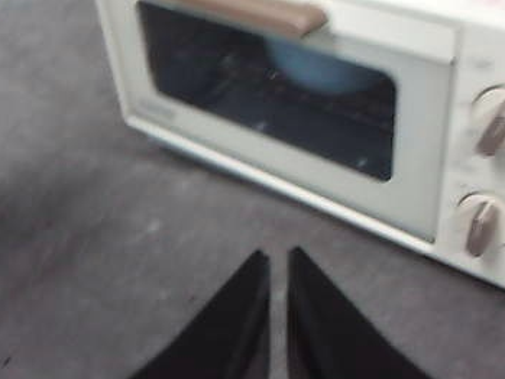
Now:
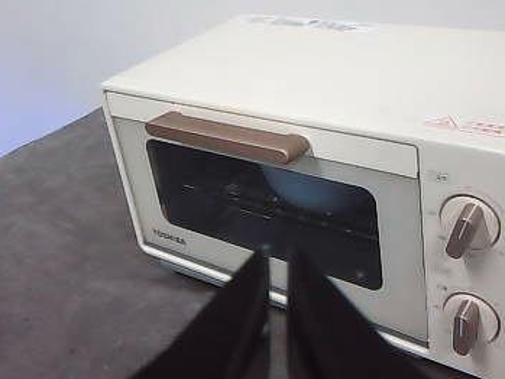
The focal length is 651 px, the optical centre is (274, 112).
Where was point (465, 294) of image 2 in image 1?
[485, 194]
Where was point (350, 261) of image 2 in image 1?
[354, 147]
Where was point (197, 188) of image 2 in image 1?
[190, 59]
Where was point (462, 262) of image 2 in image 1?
[490, 161]
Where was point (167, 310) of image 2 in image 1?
[152, 186]
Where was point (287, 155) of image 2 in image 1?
[300, 28]
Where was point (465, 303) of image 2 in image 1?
[484, 204]
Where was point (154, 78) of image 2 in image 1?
out of view
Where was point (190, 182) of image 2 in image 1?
[182, 52]
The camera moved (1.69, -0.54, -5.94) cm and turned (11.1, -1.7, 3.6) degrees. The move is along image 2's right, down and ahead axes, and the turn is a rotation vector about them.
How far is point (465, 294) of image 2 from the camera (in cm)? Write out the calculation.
In image 1: (485, 194)
Lens distortion: small
Without the rotation = (485, 194) rotated by (-11.1, 1.7, -3.6) degrees = (525, 313)
Shift in x = 525 − 465 = 60 px
Pixels from centre = 525 − 274 = 251 px
Depth = (focal length × move right − pixels from centre × move ahead) / shift = (651 × 1.69 − 251 × (-5.94)) / 60 = (1100.19 − (-1490.94)) / 60 = 2591.13 / 60 = 43.2 cm
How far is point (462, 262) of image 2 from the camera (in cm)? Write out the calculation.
In image 1: (490, 161)
Lens distortion: small
Without the rotation = (490, 161) rotated by (-11.1, 1.7, -3.6) degrees = (526, 277)
Shift in x = 526 − 462 = 64 px
Pixels from centre = 526 − 274 = 252 px
Depth = (focal length × move right − pixels from centre × move ahead) / shift = (651 × 1.69 − 252 × (-5.94)) / 64 = (1100.19 − (-1496.88)) / 64 = 2597.07 / 64 = 40.6 cm
